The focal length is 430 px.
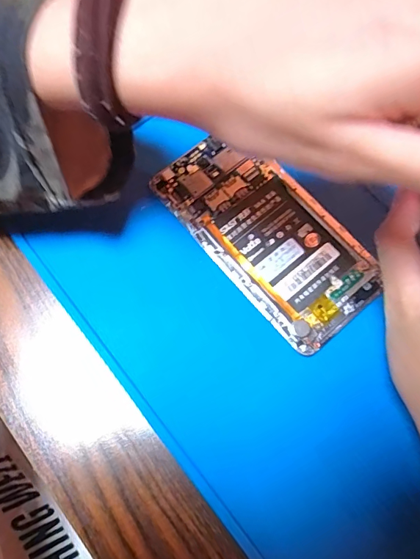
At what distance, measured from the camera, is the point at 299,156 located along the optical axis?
0.142 meters

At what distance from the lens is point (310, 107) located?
0.128m

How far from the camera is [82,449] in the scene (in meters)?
0.230

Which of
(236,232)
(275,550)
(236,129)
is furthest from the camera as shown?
(236,232)

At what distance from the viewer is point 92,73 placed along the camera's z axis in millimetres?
141

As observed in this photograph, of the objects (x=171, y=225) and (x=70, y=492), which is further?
(x=171, y=225)

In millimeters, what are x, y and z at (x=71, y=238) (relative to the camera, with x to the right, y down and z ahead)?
(-85, -25, 264)

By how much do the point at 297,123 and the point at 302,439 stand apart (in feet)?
0.550

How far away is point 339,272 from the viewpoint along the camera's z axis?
0.248 m

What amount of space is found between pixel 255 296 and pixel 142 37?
0.480ft

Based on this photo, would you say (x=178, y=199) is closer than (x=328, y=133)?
No

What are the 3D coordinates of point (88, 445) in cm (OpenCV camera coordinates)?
(-6.5, 8.9, 23.1)

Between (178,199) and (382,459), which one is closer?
(382,459)

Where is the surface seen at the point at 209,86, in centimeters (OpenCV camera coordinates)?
(0.0, -6.1, 13.6)

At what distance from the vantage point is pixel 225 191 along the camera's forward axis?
262 millimetres

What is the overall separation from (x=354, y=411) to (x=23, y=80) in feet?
0.707

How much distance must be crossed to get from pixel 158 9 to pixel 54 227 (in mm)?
161

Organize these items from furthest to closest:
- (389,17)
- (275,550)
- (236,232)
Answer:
(236,232) → (275,550) → (389,17)

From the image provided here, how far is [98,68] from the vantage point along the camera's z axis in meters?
0.139

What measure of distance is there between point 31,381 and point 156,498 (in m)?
0.094

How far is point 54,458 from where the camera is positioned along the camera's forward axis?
0.749ft

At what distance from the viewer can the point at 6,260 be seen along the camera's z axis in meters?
0.263

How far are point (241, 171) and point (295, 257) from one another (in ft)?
0.207
